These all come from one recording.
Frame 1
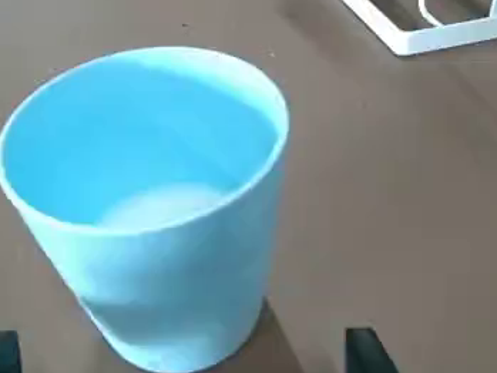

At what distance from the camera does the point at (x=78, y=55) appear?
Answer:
Seen from the camera, the point at (x=78, y=55) lies at a depth of 332 mm.
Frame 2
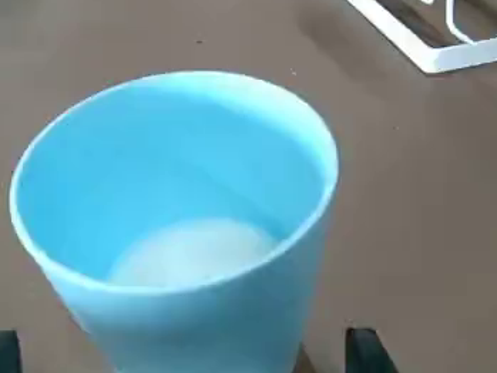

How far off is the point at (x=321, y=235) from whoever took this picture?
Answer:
The depth of the point at (x=321, y=235) is 124 mm.
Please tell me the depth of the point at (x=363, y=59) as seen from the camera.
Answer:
The range from the camera to the point at (x=363, y=59) is 314 mm.
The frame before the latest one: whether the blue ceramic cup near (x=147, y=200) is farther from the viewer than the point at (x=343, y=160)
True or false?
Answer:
false
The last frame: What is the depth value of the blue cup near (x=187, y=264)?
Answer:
The image puts the blue cup near (x=187, y=264) at a depth of 171 mm.
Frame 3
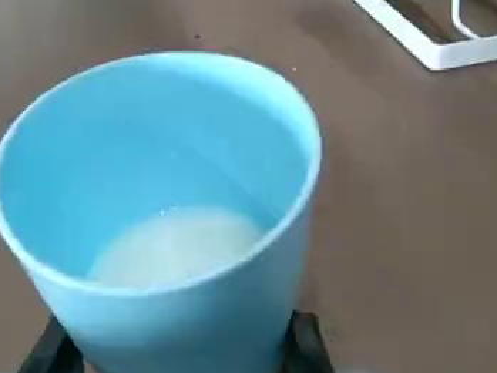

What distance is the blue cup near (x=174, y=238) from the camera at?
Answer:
From the viewpoint of this photo, the blue cup near (x=174, y=238) is 161 mm away.
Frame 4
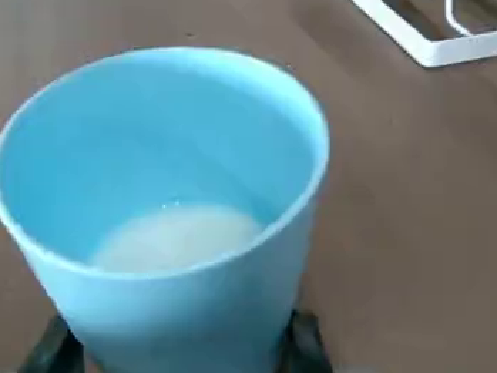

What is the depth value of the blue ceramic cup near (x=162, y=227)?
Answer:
The blue ceramic cup near (x=162, y=227) has a depth from the camera of 164 mm.
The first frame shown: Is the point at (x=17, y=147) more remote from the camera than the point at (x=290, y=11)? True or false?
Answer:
false
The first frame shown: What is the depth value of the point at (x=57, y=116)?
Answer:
The point at (x=57, y=116) has a depth from the camera of 160 mm.
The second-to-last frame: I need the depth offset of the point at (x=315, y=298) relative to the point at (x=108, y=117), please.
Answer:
The point at (x=315, y=298) is more remote from the camera than the point at (x=108, y=117) by 49 mm.
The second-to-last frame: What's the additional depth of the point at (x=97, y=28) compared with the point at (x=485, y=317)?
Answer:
Behind the point at (x=485, y=317), at a greater camera distance, sits the point at (x=97, y=28), by 163 mm.
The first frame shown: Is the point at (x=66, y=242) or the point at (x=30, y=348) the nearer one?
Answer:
Between the point at (x=66, y=242) and the point at (x=30, y=348), the one that comes first in depth is the point at (x=66, y=242).
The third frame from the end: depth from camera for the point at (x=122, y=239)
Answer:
In camera coordinates, the point at (x=122, y=239) has a depth of 170 mm.
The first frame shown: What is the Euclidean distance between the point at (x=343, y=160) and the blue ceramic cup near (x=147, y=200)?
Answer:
A straight line from the point at (x=343, y=160) to the blue ceramic cup near (x=147, y=200) would be 100 mm long.
